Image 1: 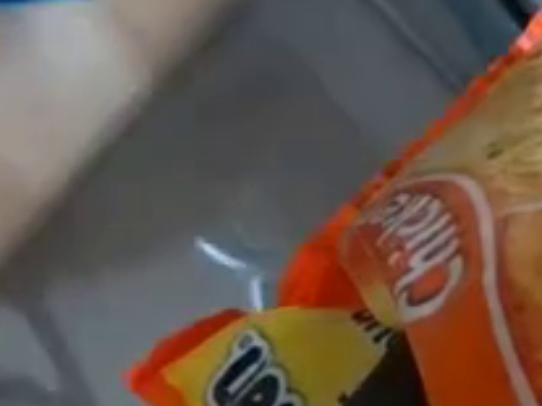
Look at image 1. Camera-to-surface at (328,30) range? 0.272 meters.
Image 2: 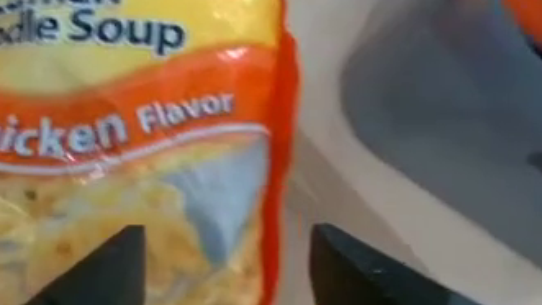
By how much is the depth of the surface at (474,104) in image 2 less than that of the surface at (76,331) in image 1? 0.097 meters.
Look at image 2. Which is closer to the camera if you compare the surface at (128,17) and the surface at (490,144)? The surface at (128,17).
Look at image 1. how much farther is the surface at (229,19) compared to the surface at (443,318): 0.182 meters.
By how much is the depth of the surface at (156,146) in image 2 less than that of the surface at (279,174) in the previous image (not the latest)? 0.151 meters.
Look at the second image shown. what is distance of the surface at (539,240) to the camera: 0.183 meters.
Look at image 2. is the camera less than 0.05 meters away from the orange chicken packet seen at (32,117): No.
